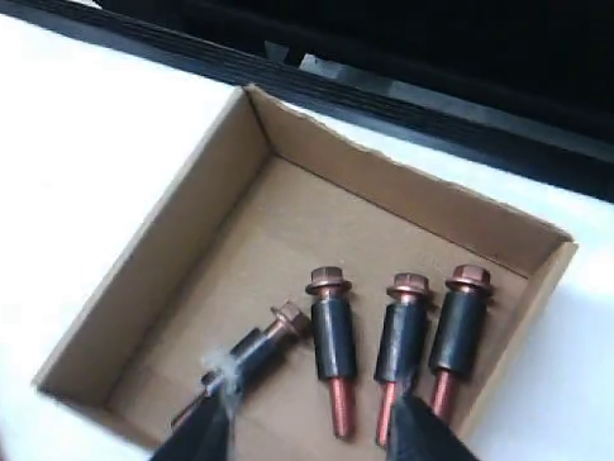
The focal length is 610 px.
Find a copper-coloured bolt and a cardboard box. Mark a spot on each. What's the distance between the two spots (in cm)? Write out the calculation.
Copper-coloured bolt: pixel (334, 351), depth ≈ 27.2 cm
Cardboard box: pixel (275, 199), depth ≈ 31.4 cm
Difference across the image ≈ 7.9 cm
Depth difference = 31.4 - 27.2 = 4.2 cm
Distance = √(difference across the image² + depth difference²) = √(7.9² + 4.2²) = 8.9 cm
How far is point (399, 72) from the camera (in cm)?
32.6
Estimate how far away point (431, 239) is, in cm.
30.0
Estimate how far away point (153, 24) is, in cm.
36.4
